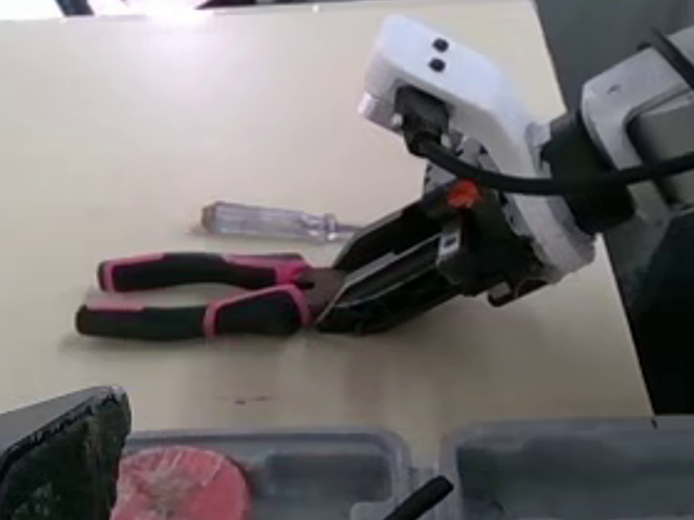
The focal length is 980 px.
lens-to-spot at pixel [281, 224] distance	0.47m
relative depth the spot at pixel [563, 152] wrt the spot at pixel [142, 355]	-0.05m
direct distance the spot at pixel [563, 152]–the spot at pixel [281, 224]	0.16m
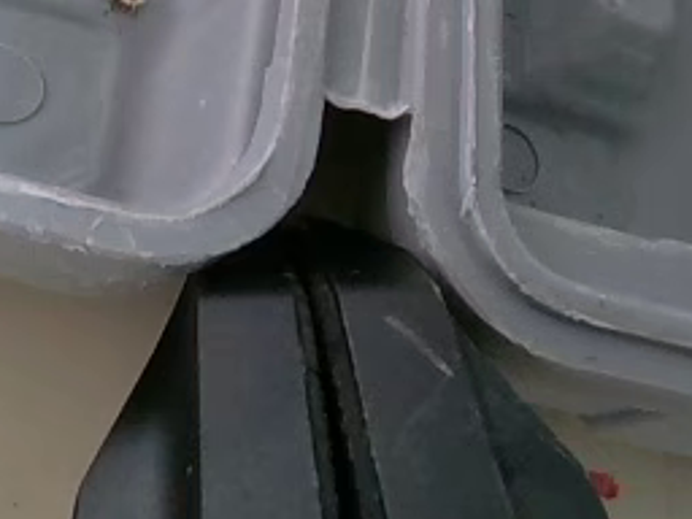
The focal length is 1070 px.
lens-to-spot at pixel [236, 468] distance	0.06m
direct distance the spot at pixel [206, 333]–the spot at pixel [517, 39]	0.06m
